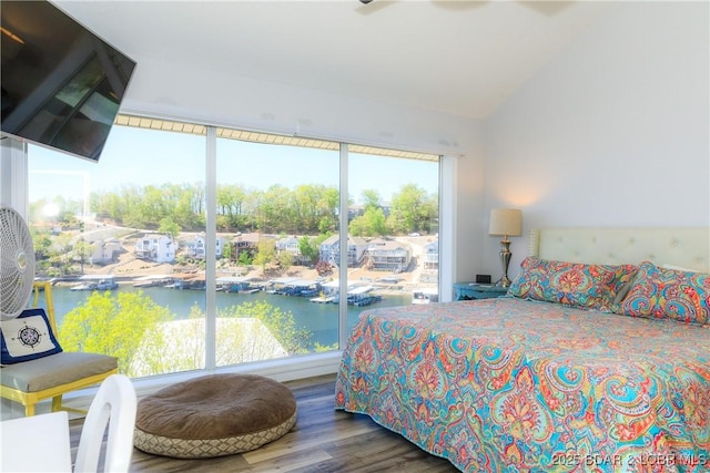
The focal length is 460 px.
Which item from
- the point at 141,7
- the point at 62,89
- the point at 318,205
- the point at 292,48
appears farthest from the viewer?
the point at 318,205

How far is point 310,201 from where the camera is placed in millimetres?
3900

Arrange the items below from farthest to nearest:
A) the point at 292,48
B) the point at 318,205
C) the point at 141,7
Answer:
the point at 318,205 → the point at 292,48 → the point at 141,7

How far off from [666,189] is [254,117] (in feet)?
9.96

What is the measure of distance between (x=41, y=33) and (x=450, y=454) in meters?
2.59

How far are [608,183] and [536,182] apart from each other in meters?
0.67

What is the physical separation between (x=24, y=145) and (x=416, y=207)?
3.12m

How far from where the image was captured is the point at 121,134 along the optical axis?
10.3 ft

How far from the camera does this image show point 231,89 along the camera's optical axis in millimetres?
3412

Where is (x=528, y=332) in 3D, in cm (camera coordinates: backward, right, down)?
(-230, 87, 48)

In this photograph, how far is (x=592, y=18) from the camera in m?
3.67

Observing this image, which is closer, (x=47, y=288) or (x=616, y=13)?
(x=47, y=288)

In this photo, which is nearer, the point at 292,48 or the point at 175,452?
the point at 175,452

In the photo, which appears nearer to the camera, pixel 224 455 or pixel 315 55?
pixel 224 455

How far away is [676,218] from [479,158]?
74.7 inches

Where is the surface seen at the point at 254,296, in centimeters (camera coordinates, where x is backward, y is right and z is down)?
(-369, -81, 48)

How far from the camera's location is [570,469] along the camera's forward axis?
1.67 m

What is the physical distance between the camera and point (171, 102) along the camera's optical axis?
317 centimetres

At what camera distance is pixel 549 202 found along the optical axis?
4.09 metres

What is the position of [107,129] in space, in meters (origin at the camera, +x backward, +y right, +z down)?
(-2.66, -1.44, -0.63)

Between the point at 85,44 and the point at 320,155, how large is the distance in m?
2.04

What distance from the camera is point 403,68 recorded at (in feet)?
12.3

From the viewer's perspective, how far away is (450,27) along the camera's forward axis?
3420 millimetres
